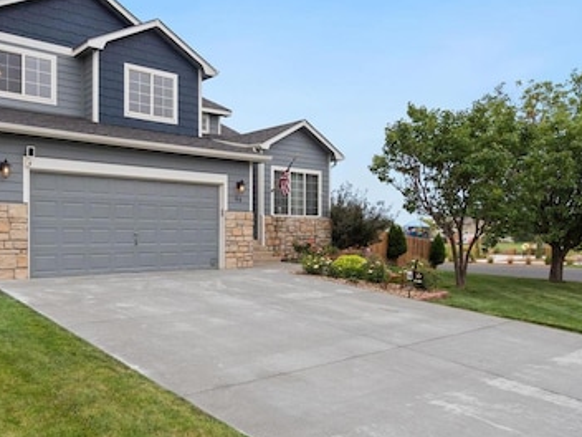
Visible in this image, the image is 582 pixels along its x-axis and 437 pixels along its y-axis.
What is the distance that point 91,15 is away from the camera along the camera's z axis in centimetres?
1291

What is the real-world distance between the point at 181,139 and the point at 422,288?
260 inches

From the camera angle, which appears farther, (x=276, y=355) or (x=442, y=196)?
(x=442, y=196)

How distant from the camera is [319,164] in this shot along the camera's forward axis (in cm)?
1931

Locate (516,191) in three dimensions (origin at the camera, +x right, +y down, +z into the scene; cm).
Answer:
(522, -58, 1309)

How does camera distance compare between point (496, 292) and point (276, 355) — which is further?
point (496, 292)

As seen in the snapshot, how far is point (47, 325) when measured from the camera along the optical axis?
18.4 ft

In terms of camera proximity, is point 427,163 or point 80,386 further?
point 427,163

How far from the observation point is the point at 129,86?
12792 mm

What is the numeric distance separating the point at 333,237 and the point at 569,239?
699 cm

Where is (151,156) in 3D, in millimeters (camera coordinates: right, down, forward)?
(-3288, -1445, 11262)

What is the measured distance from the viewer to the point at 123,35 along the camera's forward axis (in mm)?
12495

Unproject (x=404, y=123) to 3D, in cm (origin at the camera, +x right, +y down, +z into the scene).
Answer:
(251, -217, 1243)

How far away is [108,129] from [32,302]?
550cm

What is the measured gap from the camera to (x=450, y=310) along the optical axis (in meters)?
9.09

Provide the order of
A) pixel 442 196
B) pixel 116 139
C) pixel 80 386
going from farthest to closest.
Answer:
pixel 442 196
pixel 116 139
pixel 80 386

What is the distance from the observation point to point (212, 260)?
493 inches

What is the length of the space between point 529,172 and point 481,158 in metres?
2.62

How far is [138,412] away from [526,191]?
1186 cm

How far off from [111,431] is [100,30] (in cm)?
1259

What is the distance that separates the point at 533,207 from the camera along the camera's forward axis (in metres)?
13.9

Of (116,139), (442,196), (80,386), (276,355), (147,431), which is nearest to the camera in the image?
(147,431)

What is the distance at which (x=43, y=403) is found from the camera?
343 cm
